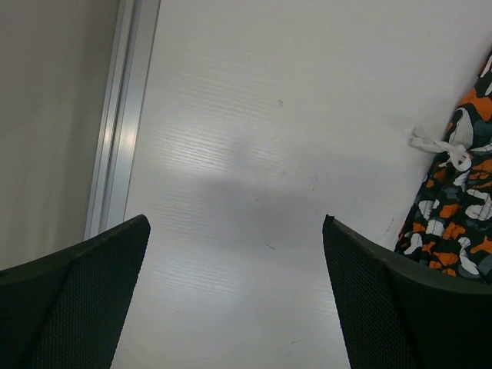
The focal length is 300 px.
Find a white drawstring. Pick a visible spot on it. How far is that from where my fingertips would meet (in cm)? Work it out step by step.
Where the fingertips would meet: at (233, 221), depth: about 14.9 cm
White drawstring: at (423, 140), depth: about 35.6 cm
Ahead = object depth - fingertip depth = 35.6 - 14.9 = 20.7 cm
Right of the fingertips: about 21.7 cm
Down from the fingertips: about -7.3 cm
Total distance = sqrt(ahead^2 + right^2 + down^2) = sqrt(20.7^2 + 21.7^2 + (-7.3)^2) = 30.9 cm
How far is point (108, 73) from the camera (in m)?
0.34
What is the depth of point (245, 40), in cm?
34.1
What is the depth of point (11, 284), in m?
0.07
